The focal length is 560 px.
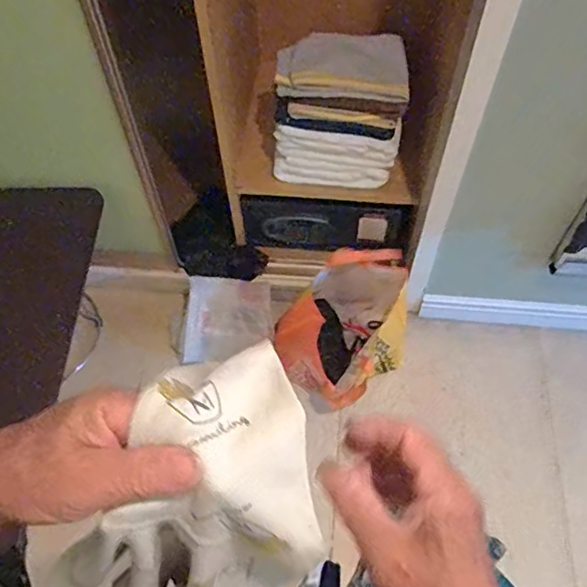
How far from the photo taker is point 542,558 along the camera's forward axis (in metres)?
1.258

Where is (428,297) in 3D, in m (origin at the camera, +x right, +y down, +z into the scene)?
(0.363, 0.011, 1.516)

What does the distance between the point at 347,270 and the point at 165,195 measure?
51.4 centimetres

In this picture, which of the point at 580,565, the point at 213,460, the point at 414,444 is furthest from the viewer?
the point at 580,565

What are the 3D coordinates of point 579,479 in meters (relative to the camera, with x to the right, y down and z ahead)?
(0.666, 0.433, 1.311)

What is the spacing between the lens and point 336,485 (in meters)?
0.346

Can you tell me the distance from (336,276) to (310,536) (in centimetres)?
107.8

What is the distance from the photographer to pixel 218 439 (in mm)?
306

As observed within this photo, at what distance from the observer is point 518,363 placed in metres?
1.498

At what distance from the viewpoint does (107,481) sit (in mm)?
296

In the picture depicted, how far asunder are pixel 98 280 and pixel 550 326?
124.5 cm

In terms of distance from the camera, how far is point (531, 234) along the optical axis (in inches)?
49.91

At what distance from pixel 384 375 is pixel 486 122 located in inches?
28.72

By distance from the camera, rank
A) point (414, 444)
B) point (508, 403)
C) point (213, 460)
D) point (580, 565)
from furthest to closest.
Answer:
point (508, 403), point (580, 565), point (414, 444), point (213, 460)

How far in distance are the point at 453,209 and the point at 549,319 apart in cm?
49.0

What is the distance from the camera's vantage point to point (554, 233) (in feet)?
4.090

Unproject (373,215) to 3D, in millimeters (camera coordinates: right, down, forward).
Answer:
(209, -205, 1473)

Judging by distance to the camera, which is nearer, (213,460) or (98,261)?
(213,460)

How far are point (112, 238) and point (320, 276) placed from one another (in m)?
0.565

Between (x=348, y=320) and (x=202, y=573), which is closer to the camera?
(x=202, y=573)

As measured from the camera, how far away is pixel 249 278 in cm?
157.3

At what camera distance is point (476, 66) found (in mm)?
938
